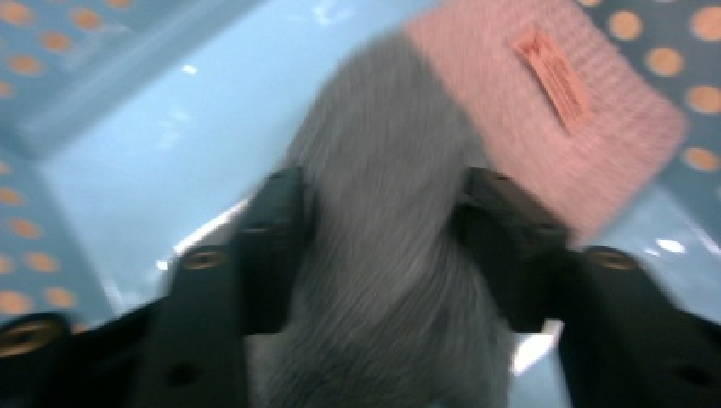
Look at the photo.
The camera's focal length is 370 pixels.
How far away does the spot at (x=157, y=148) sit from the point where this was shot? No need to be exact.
160 mm, roughly.
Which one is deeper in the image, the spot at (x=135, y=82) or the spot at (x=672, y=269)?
The spot at (x=135, y=82) is the more distant one.
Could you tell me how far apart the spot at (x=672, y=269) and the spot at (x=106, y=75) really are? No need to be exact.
Looks like 243 mm.
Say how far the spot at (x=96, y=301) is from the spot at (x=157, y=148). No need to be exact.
Best guess: 67 mm.
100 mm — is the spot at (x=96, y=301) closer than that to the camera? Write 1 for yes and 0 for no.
0
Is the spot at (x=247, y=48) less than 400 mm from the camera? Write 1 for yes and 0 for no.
1
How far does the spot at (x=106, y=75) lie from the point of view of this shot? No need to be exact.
I'd estimate 164 mm.
